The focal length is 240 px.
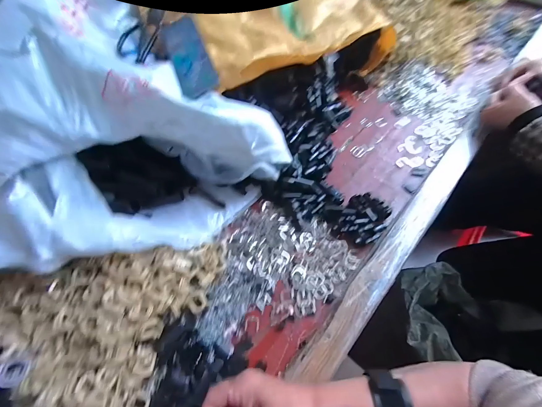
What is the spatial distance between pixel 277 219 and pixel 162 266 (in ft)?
0.618

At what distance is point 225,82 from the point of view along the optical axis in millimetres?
447

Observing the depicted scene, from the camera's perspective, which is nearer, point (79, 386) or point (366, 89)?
point (79, 386)

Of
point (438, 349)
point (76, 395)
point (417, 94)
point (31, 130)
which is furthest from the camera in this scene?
point (417, 94)

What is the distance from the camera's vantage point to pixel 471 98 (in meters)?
0.554

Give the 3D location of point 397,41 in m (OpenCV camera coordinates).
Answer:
(0.290, -0.371, 0.559)

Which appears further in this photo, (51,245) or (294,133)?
(294,133)

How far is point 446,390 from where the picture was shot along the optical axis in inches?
9.00

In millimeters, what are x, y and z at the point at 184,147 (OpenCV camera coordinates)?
(-132, -86, 374)

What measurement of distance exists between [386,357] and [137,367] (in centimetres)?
49.1

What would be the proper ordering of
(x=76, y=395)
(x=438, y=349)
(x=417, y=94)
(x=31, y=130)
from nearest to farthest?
(x=76, y=395)
(x=31, y=130)
(x=438, y=349)
(x=417, y=94)

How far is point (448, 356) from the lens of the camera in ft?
1.450

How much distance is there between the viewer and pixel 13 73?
28.6 centimetres

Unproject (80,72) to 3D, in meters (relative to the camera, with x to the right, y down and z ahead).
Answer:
(-0.224, -0.154, 0.287)

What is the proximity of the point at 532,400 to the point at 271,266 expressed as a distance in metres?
0.283

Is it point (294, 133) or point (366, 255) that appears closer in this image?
point (366, 255)

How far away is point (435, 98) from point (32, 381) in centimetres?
83.4

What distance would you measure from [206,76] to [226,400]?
1.556 ft

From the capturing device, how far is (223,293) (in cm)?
35.3

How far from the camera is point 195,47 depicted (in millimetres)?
452

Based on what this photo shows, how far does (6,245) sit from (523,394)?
550 millimetres

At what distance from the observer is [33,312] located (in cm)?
30.9

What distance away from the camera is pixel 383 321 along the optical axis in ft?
1.811
